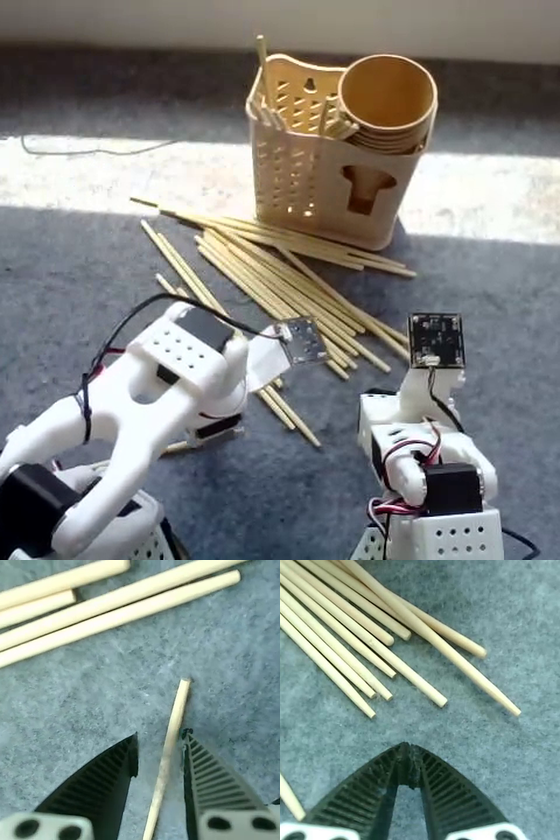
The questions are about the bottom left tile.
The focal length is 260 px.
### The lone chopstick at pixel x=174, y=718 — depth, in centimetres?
12.9

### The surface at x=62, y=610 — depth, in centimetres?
10.8

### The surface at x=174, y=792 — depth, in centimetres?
15.8

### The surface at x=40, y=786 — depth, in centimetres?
16.1

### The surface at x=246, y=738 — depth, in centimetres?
13.8

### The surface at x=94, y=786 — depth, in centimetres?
9.6

